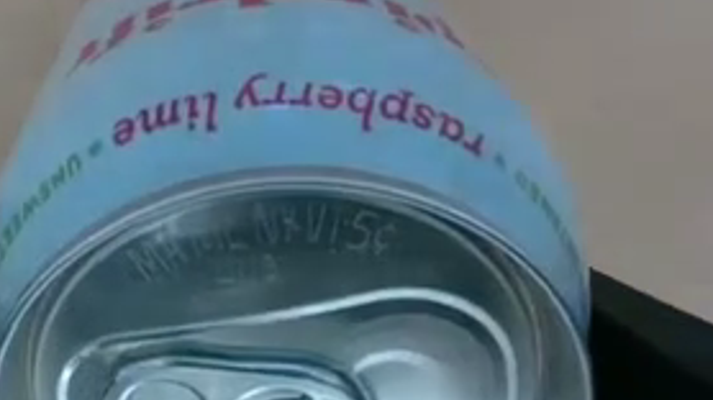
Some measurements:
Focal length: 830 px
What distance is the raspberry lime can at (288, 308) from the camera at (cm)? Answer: 7.4 cm
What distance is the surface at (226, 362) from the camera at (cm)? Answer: 7.5 cm
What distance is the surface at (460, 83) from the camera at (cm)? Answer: 8.4 cm
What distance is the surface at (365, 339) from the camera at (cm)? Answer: 7.7 cm
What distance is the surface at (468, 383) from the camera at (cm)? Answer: 8.1 cm
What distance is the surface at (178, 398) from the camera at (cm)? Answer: 7.6 cm
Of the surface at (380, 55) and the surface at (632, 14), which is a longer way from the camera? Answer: the surface at (632, 14)
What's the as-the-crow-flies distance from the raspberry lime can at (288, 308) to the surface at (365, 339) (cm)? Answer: 0.8 cm
